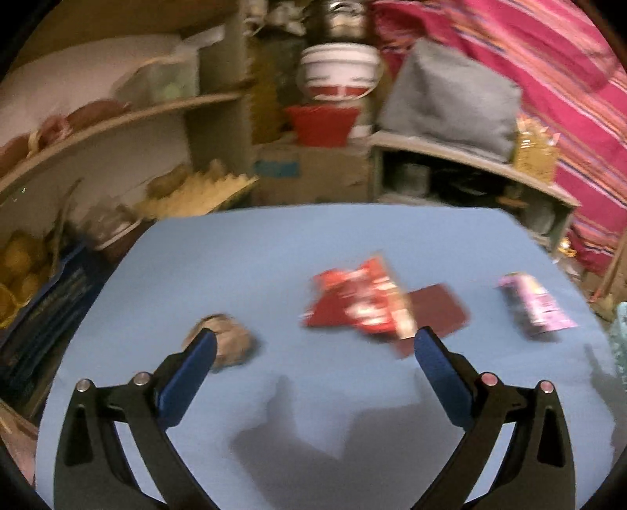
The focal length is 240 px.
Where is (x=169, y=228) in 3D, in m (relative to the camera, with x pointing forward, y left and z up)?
(0.359, 0.249, 0.051)

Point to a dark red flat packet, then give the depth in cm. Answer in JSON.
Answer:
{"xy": [439, 314], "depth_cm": 19.8}

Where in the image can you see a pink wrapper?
(537, 302)

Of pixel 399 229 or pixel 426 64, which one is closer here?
pixel 399 229

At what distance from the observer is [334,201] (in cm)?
64.5

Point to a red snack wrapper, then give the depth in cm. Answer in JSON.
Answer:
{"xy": [361, 302], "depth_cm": 17.1}

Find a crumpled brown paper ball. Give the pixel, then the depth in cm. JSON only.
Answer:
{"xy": [231, 341], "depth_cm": 16.2}

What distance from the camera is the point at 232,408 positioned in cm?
14.7

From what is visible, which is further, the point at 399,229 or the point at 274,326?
the point at 399,229

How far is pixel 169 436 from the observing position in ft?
0.394

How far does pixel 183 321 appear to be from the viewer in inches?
8.32

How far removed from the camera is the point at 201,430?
13.0 cm

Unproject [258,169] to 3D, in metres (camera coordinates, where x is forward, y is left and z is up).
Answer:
(0.686, 0.169, 0.268)

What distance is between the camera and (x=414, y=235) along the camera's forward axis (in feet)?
1.043

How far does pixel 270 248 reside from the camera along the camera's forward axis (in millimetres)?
300

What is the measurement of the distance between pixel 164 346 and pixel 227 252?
5.79 inches

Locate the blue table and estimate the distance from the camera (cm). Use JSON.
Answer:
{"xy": [314, 243], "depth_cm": 30.5}

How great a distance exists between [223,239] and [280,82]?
0.833m

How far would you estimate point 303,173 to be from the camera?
2.107 ft

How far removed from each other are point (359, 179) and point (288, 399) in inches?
21.42

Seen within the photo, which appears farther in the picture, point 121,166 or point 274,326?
point 121,166

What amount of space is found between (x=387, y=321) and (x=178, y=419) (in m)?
0.155
